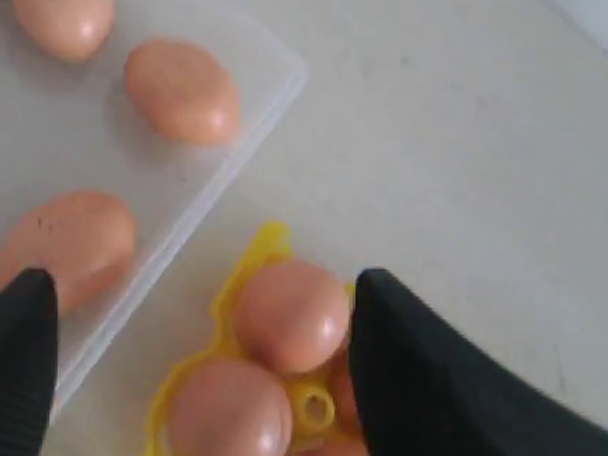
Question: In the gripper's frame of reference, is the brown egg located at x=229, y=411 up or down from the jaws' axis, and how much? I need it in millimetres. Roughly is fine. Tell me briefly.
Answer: Go 98mm down.

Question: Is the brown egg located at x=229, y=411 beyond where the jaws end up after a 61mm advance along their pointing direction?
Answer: yep

